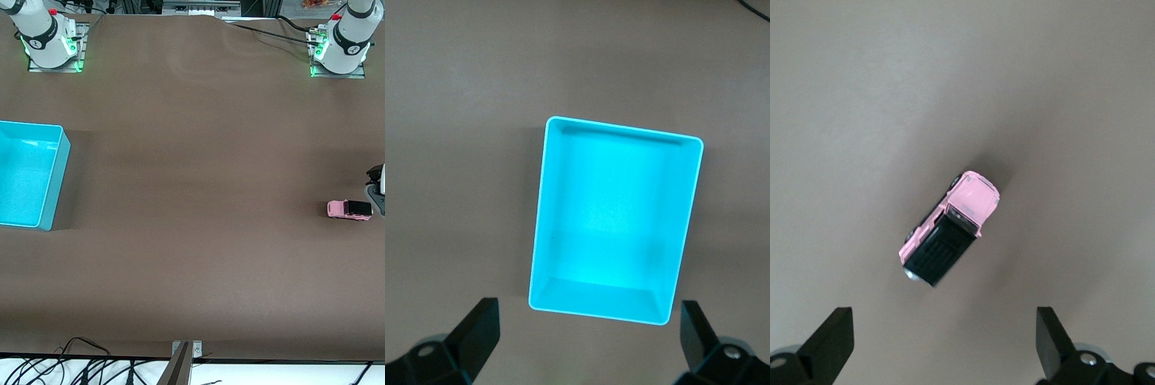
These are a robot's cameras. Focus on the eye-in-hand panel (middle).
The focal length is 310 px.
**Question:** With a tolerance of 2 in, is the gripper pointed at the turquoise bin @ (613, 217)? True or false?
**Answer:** true

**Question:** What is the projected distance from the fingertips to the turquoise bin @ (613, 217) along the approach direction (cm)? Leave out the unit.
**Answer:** 41.8

